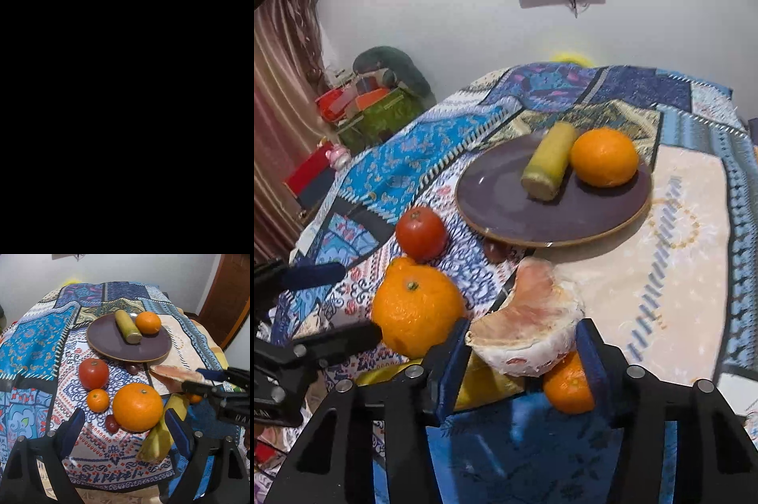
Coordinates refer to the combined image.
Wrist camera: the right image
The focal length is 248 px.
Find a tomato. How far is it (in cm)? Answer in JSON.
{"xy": [421, 233], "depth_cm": 19.4}
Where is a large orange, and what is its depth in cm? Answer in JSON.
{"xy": [415, 305], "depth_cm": 13.6}
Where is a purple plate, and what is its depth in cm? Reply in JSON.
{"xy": [497, 210], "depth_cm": 22.2}
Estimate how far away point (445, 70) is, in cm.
109.7
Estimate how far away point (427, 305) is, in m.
0.139
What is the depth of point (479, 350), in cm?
10.1
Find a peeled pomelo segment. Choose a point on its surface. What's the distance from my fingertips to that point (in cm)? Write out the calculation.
Where the fingertips would meet: at (524, 332), depth ≈ 12.9 cm
Peeled pomelo segment: at (530, 324), depth ≈ 11.1 cm
Forward = object depth − fingertip depth = 11.1 − 12.9 = -1.8 cm
Right of the fingertips ≈ 0.2 cm
Down from the fingertips ≈ -0.9 cm
Total distance = √(forward² + right² + down²) = √((-1.8)² + 0.2² + (-0.9)²) = 2.0 cm
